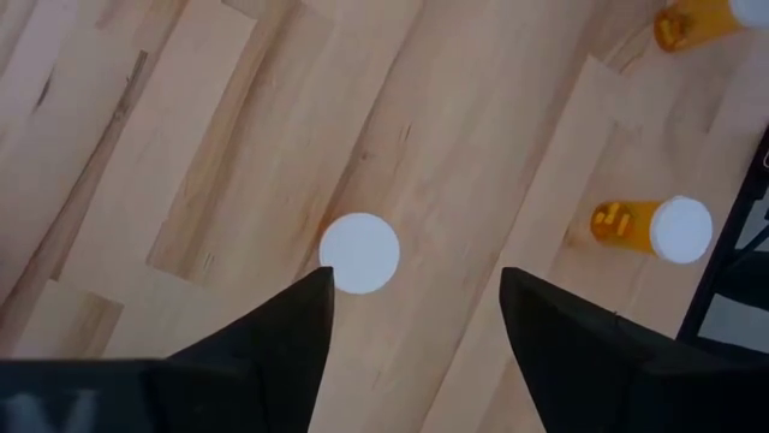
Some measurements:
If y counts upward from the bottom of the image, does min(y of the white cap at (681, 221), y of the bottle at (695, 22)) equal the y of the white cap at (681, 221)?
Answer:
yes
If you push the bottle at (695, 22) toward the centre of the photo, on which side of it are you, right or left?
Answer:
right
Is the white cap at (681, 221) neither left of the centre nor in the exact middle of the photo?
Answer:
yes
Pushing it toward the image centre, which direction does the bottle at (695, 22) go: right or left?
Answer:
left
